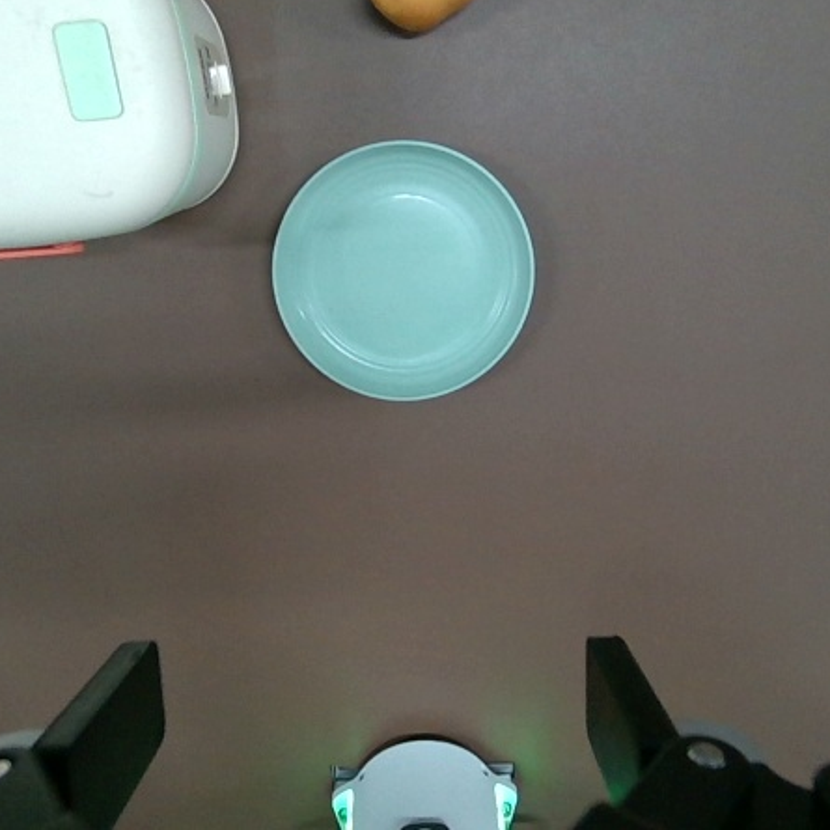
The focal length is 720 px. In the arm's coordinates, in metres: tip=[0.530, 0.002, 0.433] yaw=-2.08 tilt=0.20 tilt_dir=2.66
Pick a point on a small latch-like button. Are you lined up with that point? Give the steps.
Small latch-like button: pixel (215, 81)
Going straight down, the gripper lands at: (411, 273)
Offset right in the picture ≈ -0.113 m
Offset up in the picture ≈ 0.135 m
Picture right, in the arm's axes = (cos(yaw), sin(yaw)) = (cos(-2.08), sin(-2.08)) = (-0.487, -0.873)
Picture up, in the arm's axes = (-sin(yaw), cos(yaw)) = (0.873, -0.487)
Move = offset right · picture right + offset up · picture up = -0.113 · (-0.487, -0.873) + 0.135 · (0.873, -0.487) = (0.173, 0.033) m
New position = tip + move = (0.530, 0.002) + (0.173, 0.033) = (0.703, 0.035) m
Distance to move = √(0.173² + 0.033²) = 0.176 m
Lined up (within 0.02 m)? 0.176 ≥ 0.02, so no
